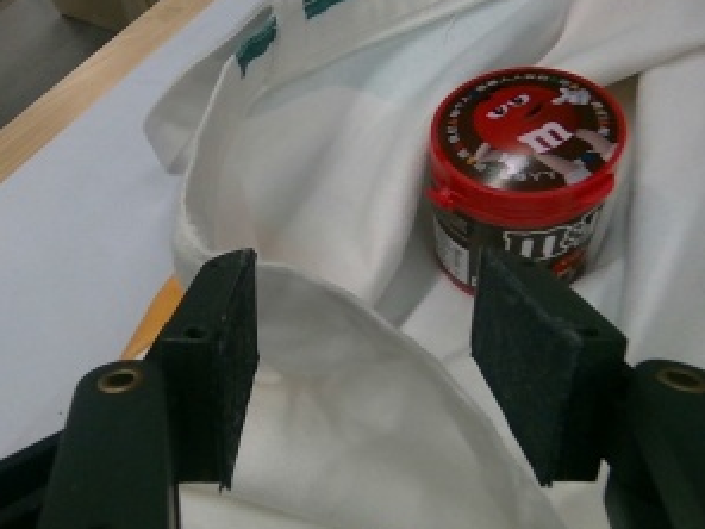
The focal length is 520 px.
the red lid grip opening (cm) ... 6.1
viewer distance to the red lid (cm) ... 17.5
